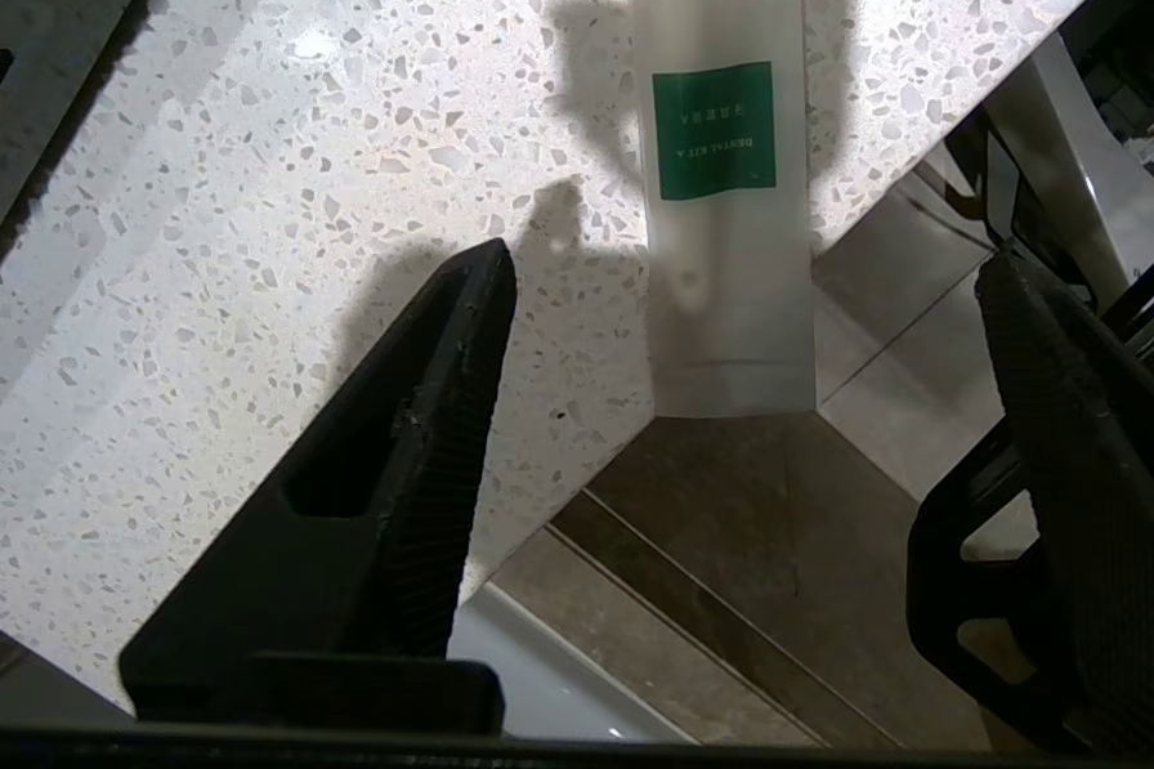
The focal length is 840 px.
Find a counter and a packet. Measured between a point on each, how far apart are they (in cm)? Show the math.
Counter: pixel (280, 164), depth ~ 20.5 cm
Packet: pixel (720, 138), depth ~ 18.7 cm
Difference in the image plane ~ 10.7 cm
Depth difference = 20.5 - 18.7 = 1.8 cm
Straight-line distance = sqrt(difference in the image plane**2 + depth difference**2) = sqrt(10.7**2 + 1.8**2) = 10.9 cm
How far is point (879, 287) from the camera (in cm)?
107.6
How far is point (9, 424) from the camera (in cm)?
23.6
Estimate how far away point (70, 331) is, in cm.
22.4
